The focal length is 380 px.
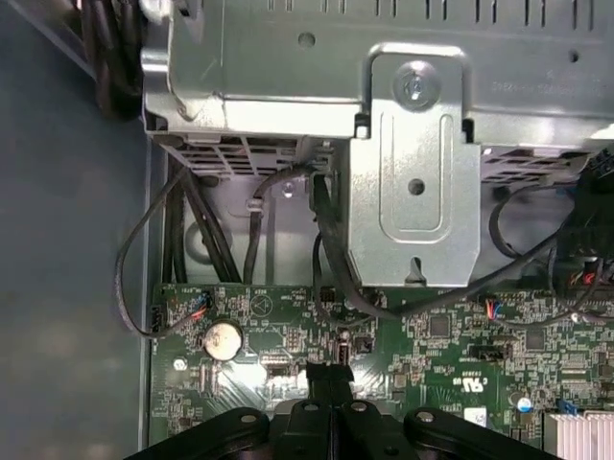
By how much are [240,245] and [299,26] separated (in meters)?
0.131

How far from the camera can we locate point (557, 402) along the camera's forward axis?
0.223 meters

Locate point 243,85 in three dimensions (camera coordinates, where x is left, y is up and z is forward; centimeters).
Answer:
(2.2, 5.4, 13.6)

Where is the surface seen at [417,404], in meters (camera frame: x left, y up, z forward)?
(-0.065, -0.099, 0.220)

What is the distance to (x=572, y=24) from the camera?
0.468 ft

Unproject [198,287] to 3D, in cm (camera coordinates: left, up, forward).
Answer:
(6.0, -2.9, 21.4)

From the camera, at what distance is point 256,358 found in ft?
0.705

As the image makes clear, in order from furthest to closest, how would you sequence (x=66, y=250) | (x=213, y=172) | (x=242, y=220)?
(x=242, y=220), (x=213, y=172), (x=66, y=250)

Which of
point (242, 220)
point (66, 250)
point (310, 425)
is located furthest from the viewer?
point (242, 220)

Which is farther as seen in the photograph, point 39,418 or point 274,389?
point 274,389

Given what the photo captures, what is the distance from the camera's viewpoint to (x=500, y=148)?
147mm

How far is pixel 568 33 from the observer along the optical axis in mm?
143

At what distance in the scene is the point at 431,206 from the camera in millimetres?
138

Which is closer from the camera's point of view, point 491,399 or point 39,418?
point 39,418

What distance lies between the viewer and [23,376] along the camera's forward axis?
0.366 ft

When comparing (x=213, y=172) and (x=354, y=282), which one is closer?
(x=354, y=282)

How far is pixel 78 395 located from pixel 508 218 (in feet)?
0.812

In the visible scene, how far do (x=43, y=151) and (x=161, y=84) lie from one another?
0.045m

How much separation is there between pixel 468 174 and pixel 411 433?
0.295ft

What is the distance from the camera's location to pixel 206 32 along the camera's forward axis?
129mm

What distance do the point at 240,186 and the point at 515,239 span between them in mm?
177

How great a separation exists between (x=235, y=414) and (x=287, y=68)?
0.379ft

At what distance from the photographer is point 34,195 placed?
0.115m
